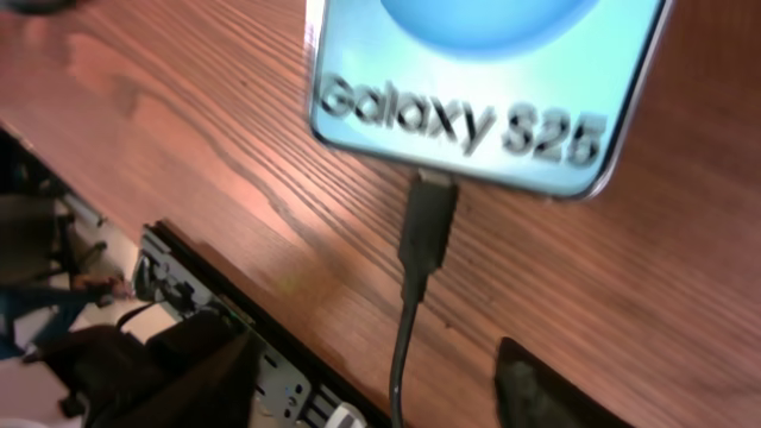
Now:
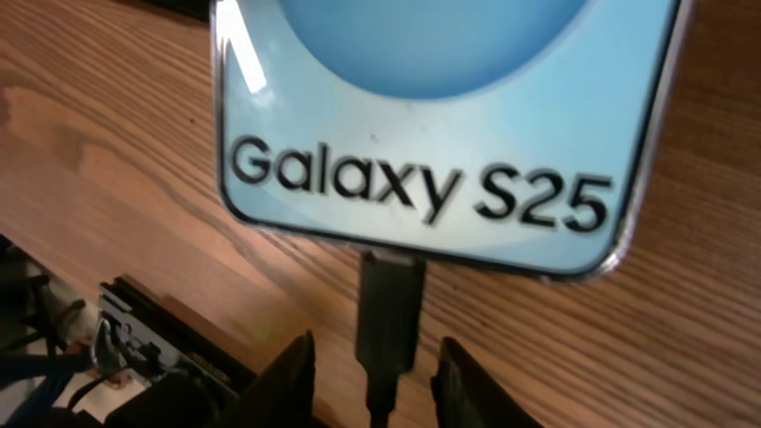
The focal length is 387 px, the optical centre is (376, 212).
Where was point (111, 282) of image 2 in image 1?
[152, 224]
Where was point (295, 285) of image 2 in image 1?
[323, 244]
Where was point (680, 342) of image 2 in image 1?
[666, 331]
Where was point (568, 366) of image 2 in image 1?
[563, 342]
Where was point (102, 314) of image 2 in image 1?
[143, 252]
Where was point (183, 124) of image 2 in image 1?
[236, 85]
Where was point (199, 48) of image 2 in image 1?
[256, 15]
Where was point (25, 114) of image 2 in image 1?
[87, 61]
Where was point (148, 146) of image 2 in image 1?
[199, 103]
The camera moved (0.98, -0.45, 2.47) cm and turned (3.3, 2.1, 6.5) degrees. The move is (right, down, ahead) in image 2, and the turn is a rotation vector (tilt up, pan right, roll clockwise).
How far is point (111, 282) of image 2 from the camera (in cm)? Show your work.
Match in image 1: (152, 224)
Lens distortion: small
Without the rotation = (152, 224) rotated by (-3.3, -2.1, -6.5) degrees = (136, 274)
Disparity in x = 136 - 111 = 25 px
Pixels from centre = 136 - 376 = -240 px
Depth = (focal length * move right - pixels from centre * move ahead) / disparity = (387 * 0.98 - (-240) * 2.47) / 25 = (379.26 - (-592.8)) / 25 = 972.06 / 25 = 38.9 cm
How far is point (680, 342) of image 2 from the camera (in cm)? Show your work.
Match in image 1: (666, 331)
Lens distortion: small
Without the rotation = (666, 331) rotated by (-3.3, -2.1, -6.5) degrees = (662, 319)
Disparity in y = 319 - 342 = -23 px
Pixels from centre = 319 - 212 = 107 px
Depth = (focal length * move down - pixels from centre * move ahead) / disparity = (387 * (-0.45) - 107 * 2.47) / (-23) = (-174.15 - 264.29) / (-23) = -438.44 / (-23) = 19.1 cm
